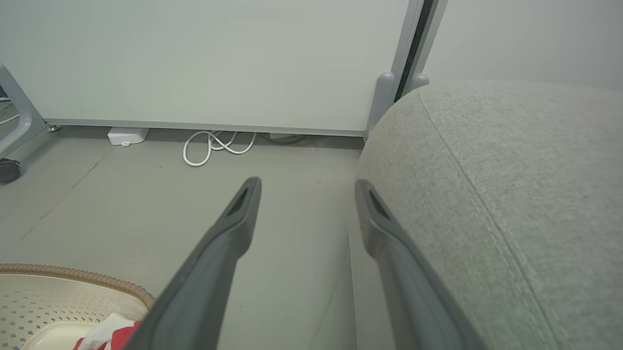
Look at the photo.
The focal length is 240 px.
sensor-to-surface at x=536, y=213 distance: 12.3 centimetres
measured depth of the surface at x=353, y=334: 37.5 centimetres
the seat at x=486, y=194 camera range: 14.4 centimetres
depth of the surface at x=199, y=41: 50.5 centimetres
